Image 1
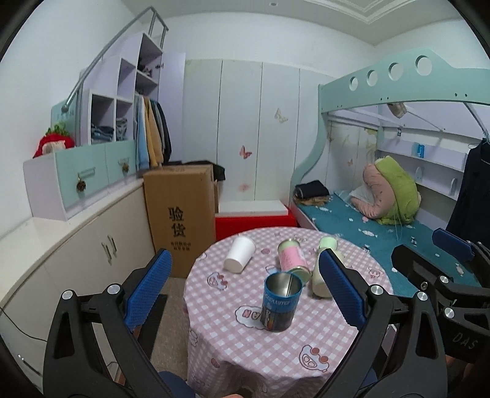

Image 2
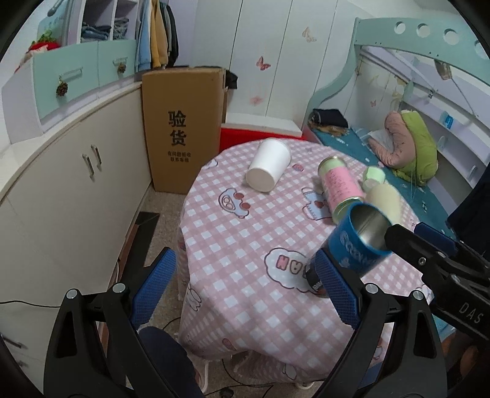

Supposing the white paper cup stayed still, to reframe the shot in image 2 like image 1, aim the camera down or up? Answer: Up.
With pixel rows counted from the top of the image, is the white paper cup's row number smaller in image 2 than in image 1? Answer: Yes.
